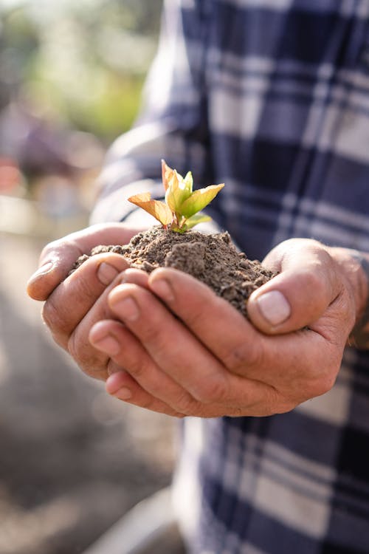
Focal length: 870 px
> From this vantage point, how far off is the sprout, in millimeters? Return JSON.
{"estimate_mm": 503}
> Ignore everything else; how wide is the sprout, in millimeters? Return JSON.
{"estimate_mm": 50}
